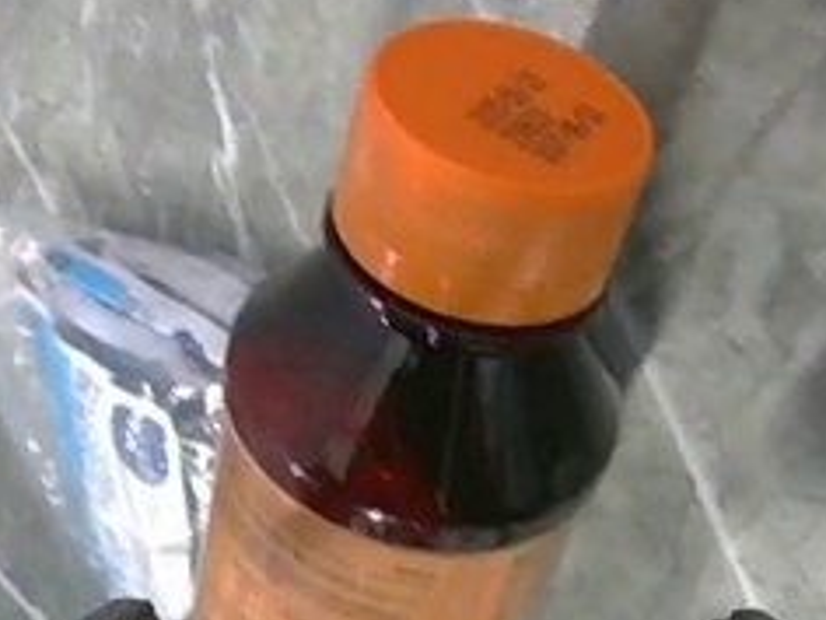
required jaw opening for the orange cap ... 27 mm
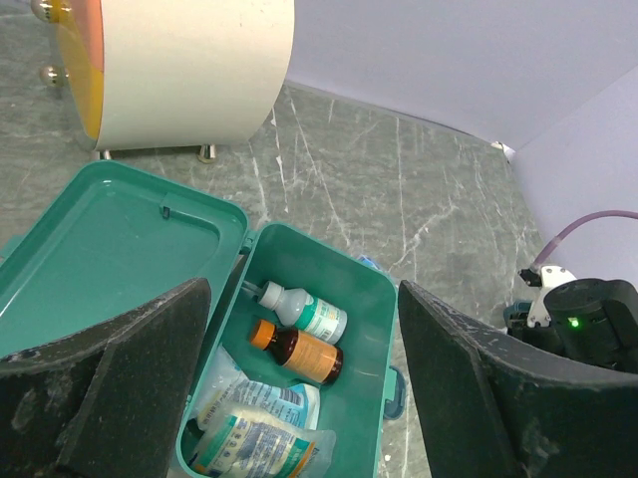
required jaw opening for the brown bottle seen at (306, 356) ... 40 mm
